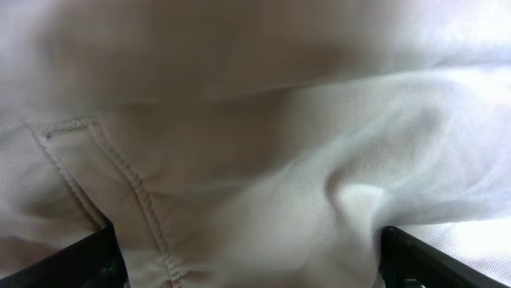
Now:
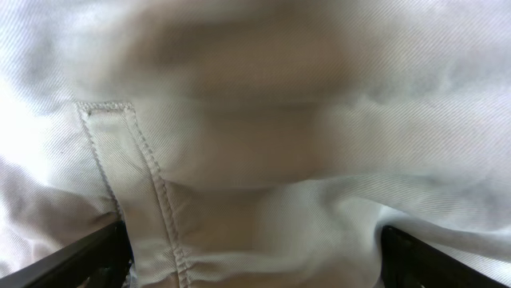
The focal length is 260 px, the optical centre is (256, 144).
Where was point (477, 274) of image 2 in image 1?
on the gripper
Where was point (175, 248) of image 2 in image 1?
moved
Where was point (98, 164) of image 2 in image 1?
moved
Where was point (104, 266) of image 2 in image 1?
on the gripper
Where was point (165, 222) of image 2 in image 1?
moved
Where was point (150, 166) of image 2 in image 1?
moved
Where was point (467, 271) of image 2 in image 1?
on the gripper
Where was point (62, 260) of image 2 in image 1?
on the gripper
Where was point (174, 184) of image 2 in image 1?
moved
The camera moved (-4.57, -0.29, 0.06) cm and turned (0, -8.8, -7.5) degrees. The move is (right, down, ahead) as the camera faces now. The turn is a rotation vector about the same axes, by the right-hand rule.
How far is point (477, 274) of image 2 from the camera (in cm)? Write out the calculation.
In image 1: it moves with the camera, so can't triangulate
Depth by eye ≈ 6.1 cm
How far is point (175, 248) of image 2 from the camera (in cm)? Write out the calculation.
In image 1: it moved, so can't triangulate
Depth by eye ≈ 9.1 cm
